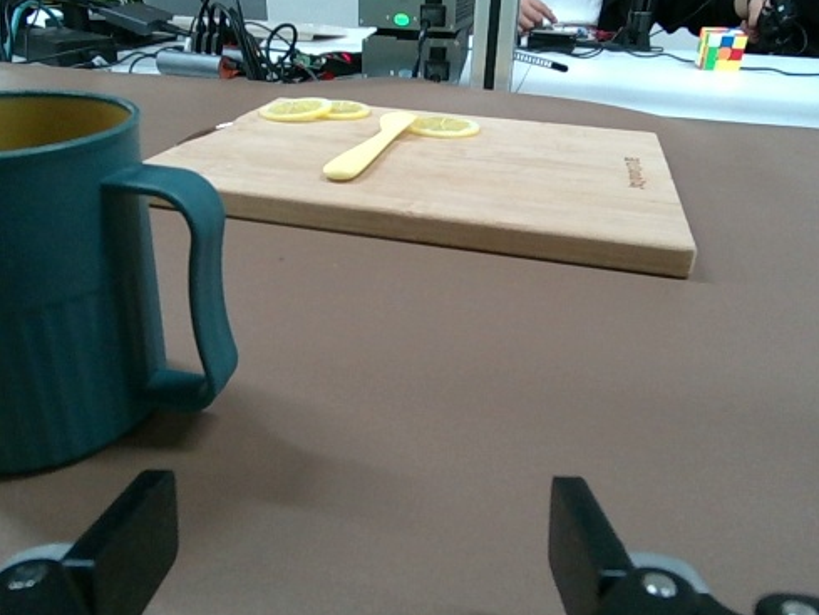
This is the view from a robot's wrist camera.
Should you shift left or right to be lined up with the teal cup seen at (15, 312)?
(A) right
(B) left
B
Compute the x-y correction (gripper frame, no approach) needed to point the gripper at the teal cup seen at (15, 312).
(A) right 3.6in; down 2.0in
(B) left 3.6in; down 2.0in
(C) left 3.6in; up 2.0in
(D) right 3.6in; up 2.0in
C
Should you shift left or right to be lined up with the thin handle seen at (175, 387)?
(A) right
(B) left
B
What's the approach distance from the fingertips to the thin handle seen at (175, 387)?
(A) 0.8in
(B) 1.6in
B
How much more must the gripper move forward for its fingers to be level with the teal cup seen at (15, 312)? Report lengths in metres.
0.007m
